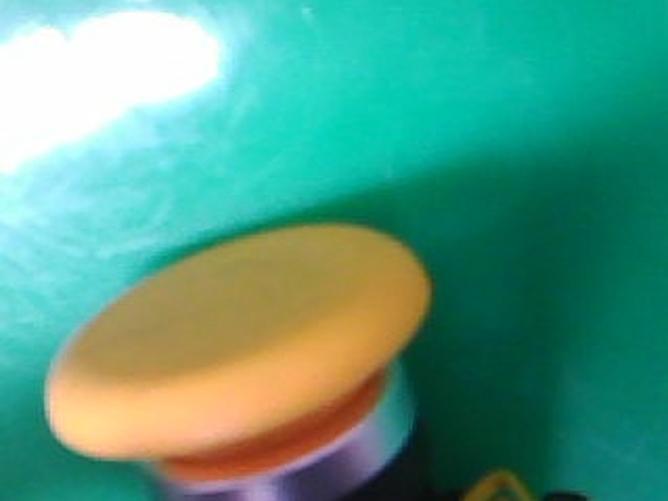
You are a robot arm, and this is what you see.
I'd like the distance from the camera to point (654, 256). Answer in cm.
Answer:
12.3 cm.
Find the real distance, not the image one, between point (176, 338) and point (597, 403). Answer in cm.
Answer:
5.6 cm.
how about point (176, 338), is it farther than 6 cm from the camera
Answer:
Yep.
